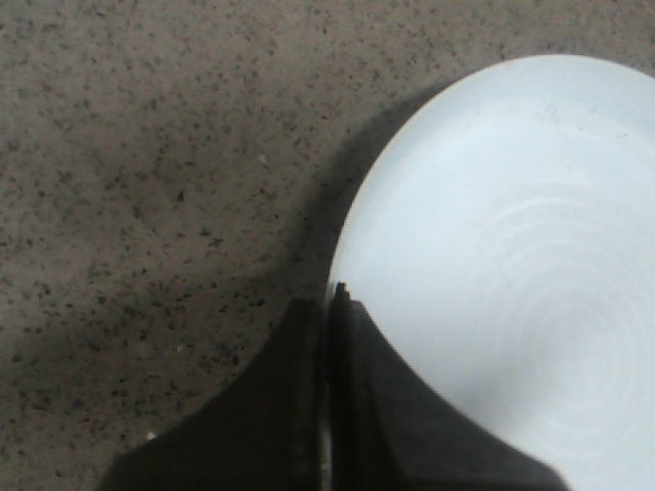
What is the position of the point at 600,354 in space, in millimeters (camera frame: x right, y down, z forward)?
(96, 46, 178)

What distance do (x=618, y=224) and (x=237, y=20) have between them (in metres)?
0.16

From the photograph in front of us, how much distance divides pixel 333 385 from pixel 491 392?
0.08 metres

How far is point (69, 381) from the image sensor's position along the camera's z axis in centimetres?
14.0

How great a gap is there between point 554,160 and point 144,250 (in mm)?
146

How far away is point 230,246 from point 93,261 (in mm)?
40

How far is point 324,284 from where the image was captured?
0.16m

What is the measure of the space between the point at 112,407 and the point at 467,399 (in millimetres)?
108

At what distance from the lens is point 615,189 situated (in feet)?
0.62

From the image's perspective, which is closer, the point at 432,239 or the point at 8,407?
the point at 8,407

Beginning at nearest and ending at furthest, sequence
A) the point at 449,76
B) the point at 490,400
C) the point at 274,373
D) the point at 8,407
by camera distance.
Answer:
1. the point at 274,373
2. the point at 8,407
3. the point at 490,400
4. the point at 449,76

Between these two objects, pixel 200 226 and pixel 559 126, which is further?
pixel 559 126

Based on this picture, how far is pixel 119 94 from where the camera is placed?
16.1cm

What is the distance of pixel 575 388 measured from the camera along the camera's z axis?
17.4 cm

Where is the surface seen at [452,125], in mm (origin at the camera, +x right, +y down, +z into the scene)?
(43, -34, 175)

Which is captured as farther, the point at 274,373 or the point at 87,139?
the point at 87,139

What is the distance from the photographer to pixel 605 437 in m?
0.17

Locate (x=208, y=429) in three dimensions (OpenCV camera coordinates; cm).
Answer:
(-1.6, 2.8, 6.7)

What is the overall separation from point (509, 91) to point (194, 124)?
11.0 cm

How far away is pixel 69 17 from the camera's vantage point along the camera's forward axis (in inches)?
6.41

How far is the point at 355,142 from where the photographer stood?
0.17 m

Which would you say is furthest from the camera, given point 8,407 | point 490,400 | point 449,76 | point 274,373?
point 449,76

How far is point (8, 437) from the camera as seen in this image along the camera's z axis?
13.4 centimetres
